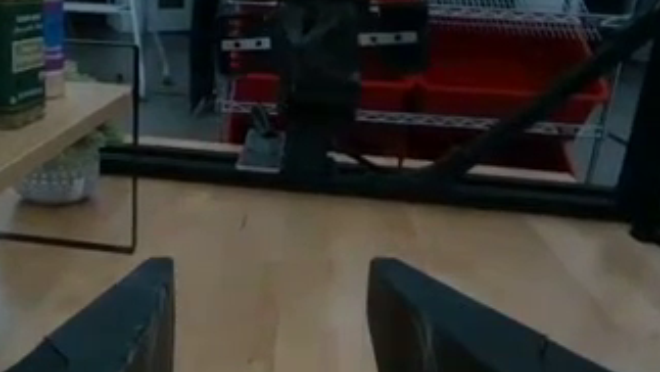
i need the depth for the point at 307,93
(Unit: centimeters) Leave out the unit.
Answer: 71.8
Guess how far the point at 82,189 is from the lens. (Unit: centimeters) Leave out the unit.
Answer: 63.7
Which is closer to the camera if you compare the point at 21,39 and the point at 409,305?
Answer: point at 409,305
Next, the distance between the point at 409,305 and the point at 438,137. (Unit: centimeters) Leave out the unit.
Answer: 197.7
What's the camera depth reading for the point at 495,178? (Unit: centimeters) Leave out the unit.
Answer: 81.5
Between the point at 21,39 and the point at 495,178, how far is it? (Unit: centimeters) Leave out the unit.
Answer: 59.8
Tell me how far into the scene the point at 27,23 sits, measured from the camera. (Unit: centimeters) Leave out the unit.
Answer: 34.3
